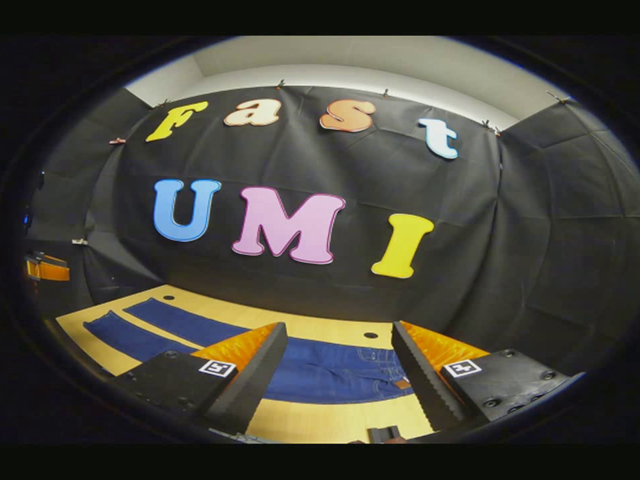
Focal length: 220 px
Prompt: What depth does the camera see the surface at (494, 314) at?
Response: about 63.9 centimeters

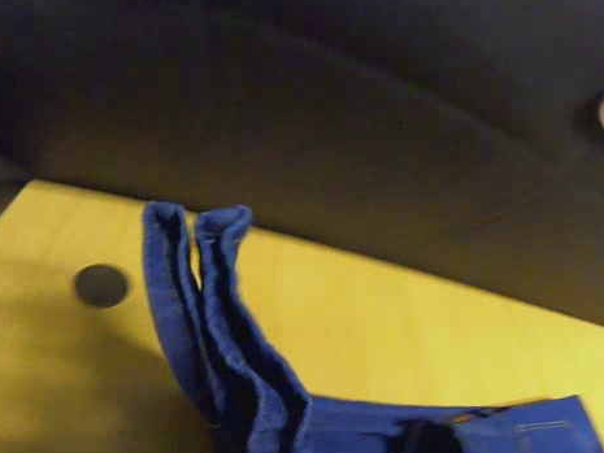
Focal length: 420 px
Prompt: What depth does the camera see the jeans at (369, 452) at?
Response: about 27.2 centimeters

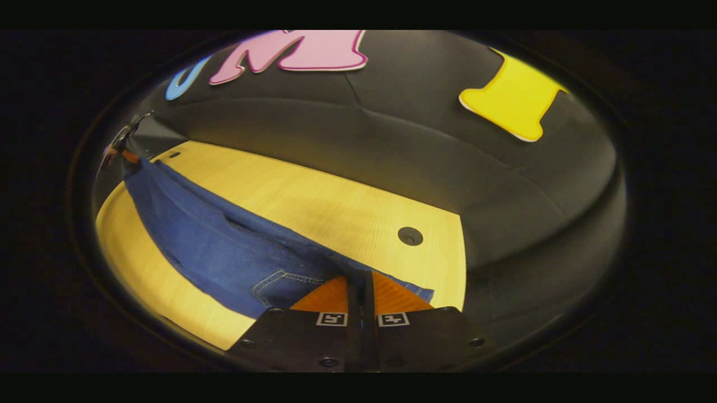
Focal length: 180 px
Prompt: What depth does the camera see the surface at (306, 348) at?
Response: about 5.1 centimeters

